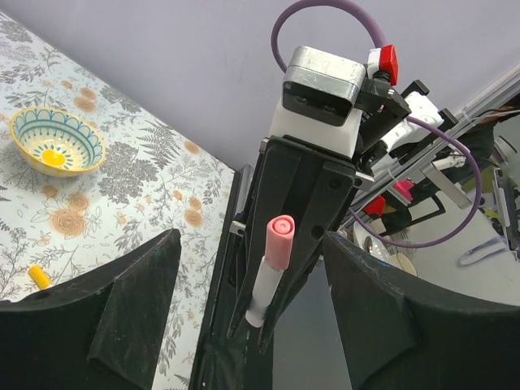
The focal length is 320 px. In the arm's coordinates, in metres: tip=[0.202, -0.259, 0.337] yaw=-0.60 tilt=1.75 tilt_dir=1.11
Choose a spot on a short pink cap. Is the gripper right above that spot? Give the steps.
Short pink cap: pixel (280, 227)
Where the gripper would land: (250, 236)
Error right in the picture: about 0.003 m
Error up in the picture: about -0.006 m, ignoring height (the point only appears above the landing spot because of the viewpoint)
Picture right, in the arm's axes = (cos(yaw), sin(yaw)) = (cos(-0.60), sin(-0.60)) = (0.825, -0.565)
Picture up, in the arm's axes = (-sin(yaw), cos(yaw)) = (0.565, 0.825)
Move = error right * picture right + error up * picture up = 0.003 * (0.825, -0.565) + (-0.006) * (0.565, 0.825) = (-0.001, -0.007) m
New position = tip + move = (0.202, -0.259) + (-0.001, -0.007) = (0.201, -0.266) m
Length of the move = sqrt((-0.001)^2 + (-0.007)^2) = 0.007 m
Lined up (within 0.02 m)? 0.007 < 0.02, so yes
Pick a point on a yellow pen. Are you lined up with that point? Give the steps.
Yellow pen: pixel (42, 280)
Where the gripper would land: (250, 236)
Error right in the picture: about -0.081 m
Error up in the picture: about 0.124 m, ignoring height (the point only appears below the landing spot because of the viewpoint)
Picture right, in the arm's axes = (cos(yaw), sin(yaw)) = (cos(-0.60), sin(-0.60)) = (0.825, -0.565)
Picture up, in the arm's axes = (-sin(yaw), cos(yaw)) = (0.565, 0.825)
Move = error right * picture right + error up * picture up = -0.081 * (0.825, -0.565) + 0.124 * (0.565, 0.825) = (0.003, 0.148) m
New position = tip + move = (0.202, -0.259) + (0.003, 0.148) = (0.205, -0.111) m
Length of the move = sqrt(0.003^2 + 0.148^2) = 0.148 m
Lined up (within 0.02 m)? 0.148 >= 0.02, so no
